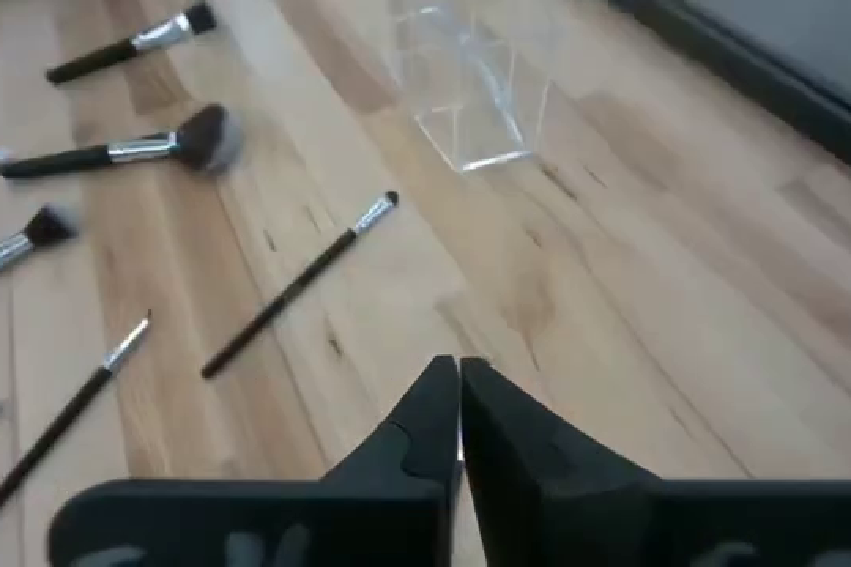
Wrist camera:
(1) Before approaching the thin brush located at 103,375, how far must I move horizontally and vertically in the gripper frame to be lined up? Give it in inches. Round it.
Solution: 6 in left, 3 in down
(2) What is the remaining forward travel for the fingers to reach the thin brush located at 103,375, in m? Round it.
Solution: approximately 0.12 m
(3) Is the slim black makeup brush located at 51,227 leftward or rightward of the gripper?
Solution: left
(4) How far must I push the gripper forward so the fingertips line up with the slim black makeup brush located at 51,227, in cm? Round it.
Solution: approximately 18 cm
